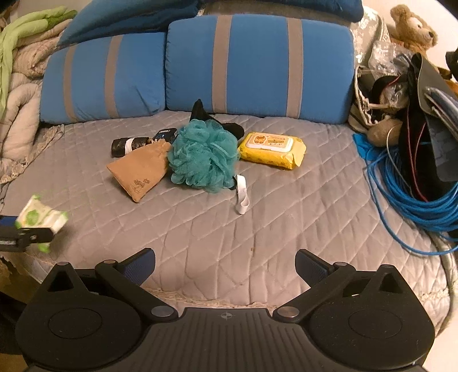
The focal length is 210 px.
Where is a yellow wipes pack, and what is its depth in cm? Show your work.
Pixel: (279, 150)
Opposite edges: (241, 143), (303, 155)
Apparent span = sqrt((303 - 241)**2 + (155 - 143)**2) = 63 px
Real span ~ 13.5 cm
Depth = focal length * real span / apparent span = 210 * 13.5 / 63 = 45.0 cm
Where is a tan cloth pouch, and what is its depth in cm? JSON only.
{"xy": [142, 168], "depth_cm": 37.5}
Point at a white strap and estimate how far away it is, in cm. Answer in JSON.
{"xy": [244, 202], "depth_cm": 36.5}
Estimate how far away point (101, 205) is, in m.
0.37
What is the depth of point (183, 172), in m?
0.35
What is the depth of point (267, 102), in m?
0.56
